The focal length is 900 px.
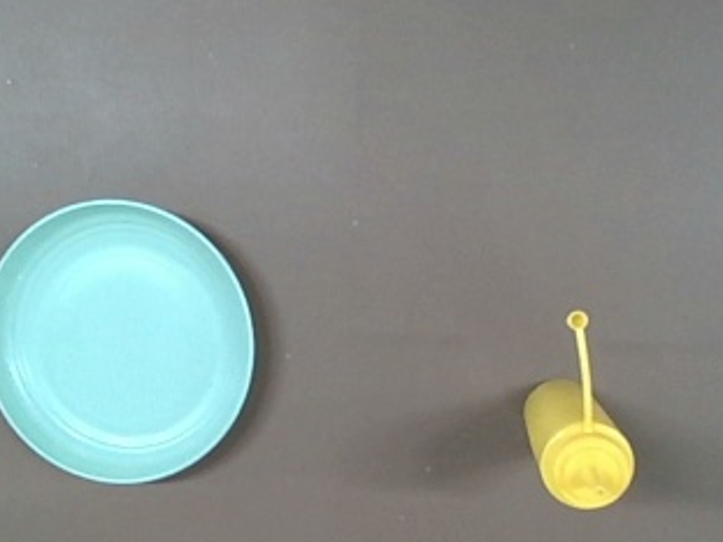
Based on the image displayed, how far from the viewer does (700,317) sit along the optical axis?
1.956ft

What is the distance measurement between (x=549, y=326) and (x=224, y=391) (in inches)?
8.88

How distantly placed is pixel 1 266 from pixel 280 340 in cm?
20.2

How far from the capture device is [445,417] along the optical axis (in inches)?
24.30

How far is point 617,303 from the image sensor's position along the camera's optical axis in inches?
23.69

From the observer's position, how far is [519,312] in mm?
609

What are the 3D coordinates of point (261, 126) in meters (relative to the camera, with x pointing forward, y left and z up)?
(0.621, 0.069, 0.097)

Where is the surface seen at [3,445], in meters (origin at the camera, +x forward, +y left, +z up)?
(0.653, 0.270, -0.131)

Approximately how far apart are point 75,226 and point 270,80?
169mm

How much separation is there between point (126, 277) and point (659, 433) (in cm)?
37.9

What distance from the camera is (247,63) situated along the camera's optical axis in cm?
62.1

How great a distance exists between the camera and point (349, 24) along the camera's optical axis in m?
0.612

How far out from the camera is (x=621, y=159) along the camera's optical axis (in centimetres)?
59.7

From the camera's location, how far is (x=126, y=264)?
62.9cm

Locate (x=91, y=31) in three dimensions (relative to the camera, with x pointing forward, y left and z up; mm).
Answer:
(631, 188, 165)

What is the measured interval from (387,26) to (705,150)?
219 millimetres

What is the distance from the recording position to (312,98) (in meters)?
0.617

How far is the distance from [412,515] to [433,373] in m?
0.102
